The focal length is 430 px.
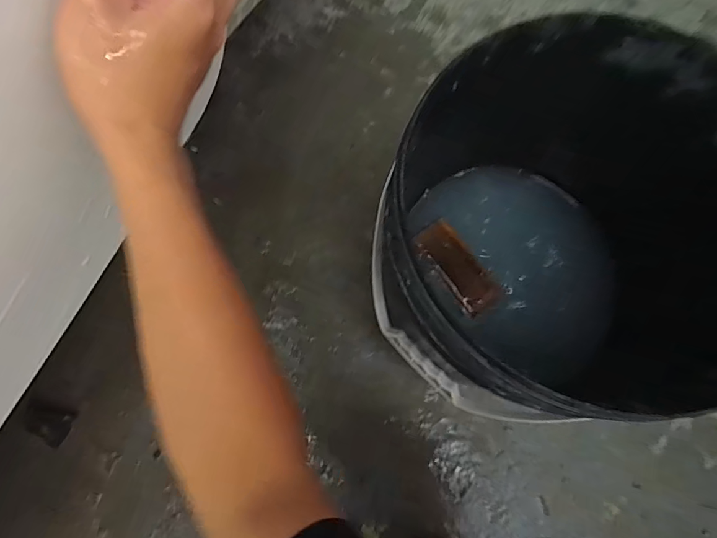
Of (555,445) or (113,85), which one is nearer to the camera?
(113,85)

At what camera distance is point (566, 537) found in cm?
57.0

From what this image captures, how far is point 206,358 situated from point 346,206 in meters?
0.456

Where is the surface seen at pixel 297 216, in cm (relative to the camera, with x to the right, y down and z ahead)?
(-9.8, -8.4, 68.0)

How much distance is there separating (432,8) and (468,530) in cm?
84.4

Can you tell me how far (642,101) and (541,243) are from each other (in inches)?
6.89

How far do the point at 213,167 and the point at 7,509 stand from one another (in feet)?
1.811

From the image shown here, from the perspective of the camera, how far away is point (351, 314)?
649 millimetres

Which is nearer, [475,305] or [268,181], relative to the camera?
[475,305]

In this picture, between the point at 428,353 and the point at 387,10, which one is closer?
the point at 428,353

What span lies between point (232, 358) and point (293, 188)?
0.461m

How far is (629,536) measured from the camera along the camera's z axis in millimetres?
595

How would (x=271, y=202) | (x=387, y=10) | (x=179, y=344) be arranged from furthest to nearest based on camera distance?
(x=387, y=10)
(x=271, y=202)
(x=179, y=344)

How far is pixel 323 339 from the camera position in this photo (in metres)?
0.641

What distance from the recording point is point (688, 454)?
607 mm

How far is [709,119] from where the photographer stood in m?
0.363

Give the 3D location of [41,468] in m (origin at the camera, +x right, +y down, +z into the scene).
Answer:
(-0.440, 0.276, 0.593)

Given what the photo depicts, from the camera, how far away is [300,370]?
2.049ft

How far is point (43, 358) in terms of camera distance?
0.326 meters

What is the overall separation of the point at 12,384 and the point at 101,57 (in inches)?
9.72

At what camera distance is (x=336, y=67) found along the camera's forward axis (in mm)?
742

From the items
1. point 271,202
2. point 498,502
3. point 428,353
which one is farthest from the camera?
point 271,202

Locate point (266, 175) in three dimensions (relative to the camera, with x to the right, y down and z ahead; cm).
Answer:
(-14.9, -15.1, 69.3)
